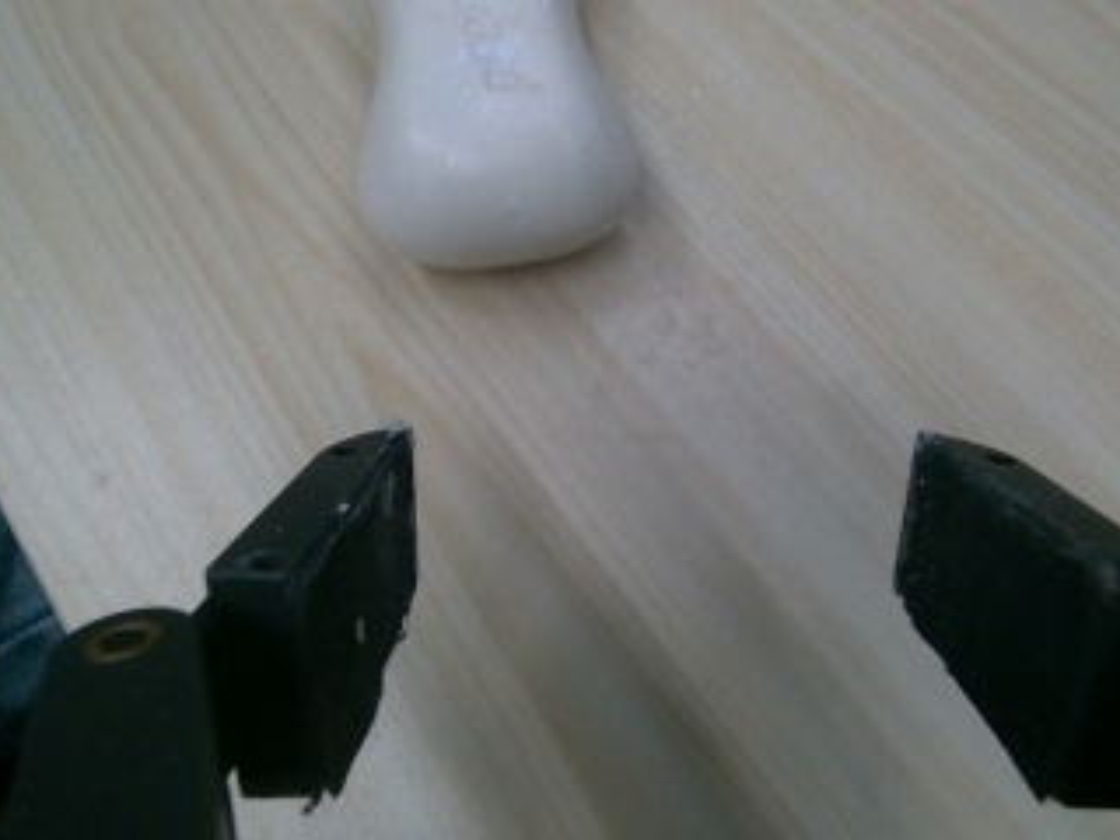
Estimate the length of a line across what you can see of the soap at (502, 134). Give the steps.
True size: about 4.8 cm
Edges: (365, 134), (631, 134)
Apparent size = 631 - 365 = 266 px
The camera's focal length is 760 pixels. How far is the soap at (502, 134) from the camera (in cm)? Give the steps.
Depth = focal length * true size / apparent size = 760 * 4.8 / 266 = 13.7 cm
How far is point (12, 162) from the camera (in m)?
0.16
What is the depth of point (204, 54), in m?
0.17
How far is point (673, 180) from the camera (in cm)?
16.2
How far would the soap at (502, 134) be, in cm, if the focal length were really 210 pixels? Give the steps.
Depth = focal length * true size / apparent size = 210 * 4.8 / 266 = 3.8 cm
